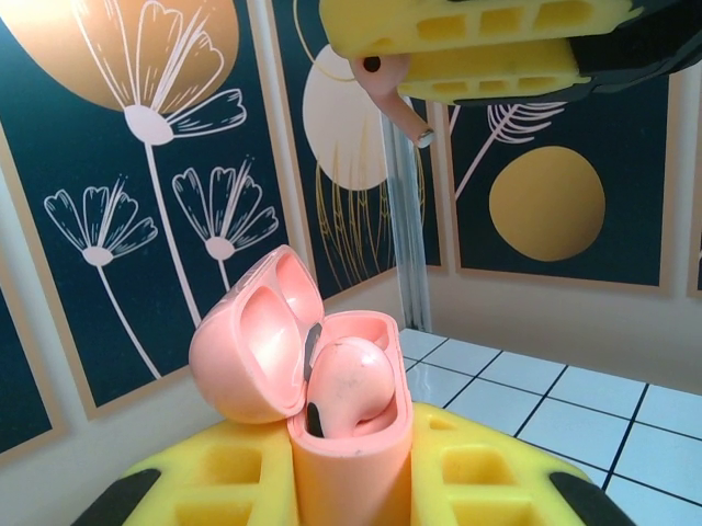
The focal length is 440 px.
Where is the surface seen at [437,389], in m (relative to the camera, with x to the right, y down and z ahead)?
(0.128, 0.180, 0.626)

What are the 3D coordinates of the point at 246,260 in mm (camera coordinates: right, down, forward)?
(-144, -7, 609)

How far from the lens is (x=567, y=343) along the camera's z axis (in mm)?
704

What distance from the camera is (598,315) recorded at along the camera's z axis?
2.173 feet

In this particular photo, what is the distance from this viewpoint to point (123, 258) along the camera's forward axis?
0.491 m

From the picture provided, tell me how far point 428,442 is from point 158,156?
1.722 ft

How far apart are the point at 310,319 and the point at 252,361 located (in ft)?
0.123

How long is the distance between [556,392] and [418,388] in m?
0.186

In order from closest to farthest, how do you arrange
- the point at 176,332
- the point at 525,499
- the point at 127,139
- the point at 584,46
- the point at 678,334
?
the point at 525,499 < the point at 584,46 < the point at 127,139 < the point at 176,332 < the point at 678,334

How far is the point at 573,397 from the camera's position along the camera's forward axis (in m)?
0.564

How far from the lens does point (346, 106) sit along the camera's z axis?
72.7 centimetres

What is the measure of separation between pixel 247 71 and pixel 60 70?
22.6 cm

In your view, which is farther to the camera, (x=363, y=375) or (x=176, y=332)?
(x=176, y=332)

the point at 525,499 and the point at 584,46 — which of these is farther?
the point at 584,46

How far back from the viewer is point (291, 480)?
6.3cm

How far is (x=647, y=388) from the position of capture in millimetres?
560

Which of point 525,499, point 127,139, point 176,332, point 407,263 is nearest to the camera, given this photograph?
point 525,499

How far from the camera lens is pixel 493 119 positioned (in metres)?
0.692

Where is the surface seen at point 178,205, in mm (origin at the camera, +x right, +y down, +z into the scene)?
(-210, -74, 533)

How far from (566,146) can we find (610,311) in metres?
0.256

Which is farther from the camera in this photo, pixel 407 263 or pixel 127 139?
pixel 407 263

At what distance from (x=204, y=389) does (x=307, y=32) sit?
698 millimetres

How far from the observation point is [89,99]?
0.454 m
